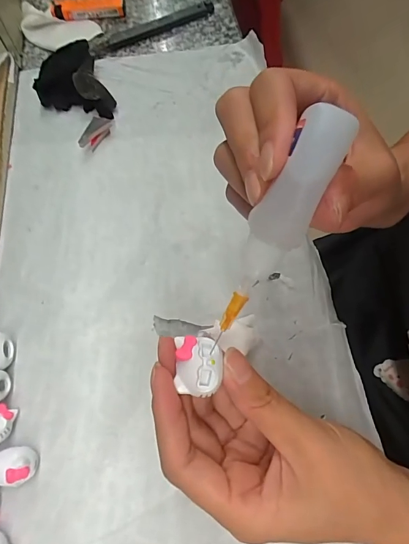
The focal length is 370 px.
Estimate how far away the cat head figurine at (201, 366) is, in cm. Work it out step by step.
Edge pixels: (198, 336), (198, 397)
Physical size ≈ 2.6 cm
Size in the image = 397 - 336 = 61 px
Depth = focal length · physical size / size in the image = 370 · 2.6 / 61 = 15.8 cm
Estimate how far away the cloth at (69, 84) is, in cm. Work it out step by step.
Edge pixels: (74, 41), (112, 119)
Physical size ≈ 7.9 cm
Size in the image = √((112 - 74)² + (119 - 41)²) = 87 px
Depth = focal length · physical size / size in the image = 370 · 7.9 / 87 = 33.6 cm
